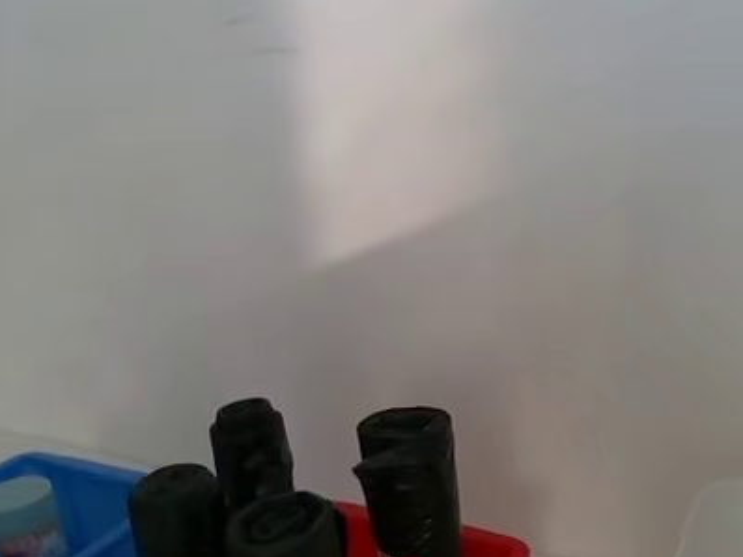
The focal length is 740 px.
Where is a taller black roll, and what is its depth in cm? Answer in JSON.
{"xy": [251, 451], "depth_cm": 39.1}
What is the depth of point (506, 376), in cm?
49.7
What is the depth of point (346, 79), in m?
0.475
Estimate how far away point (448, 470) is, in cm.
36.3
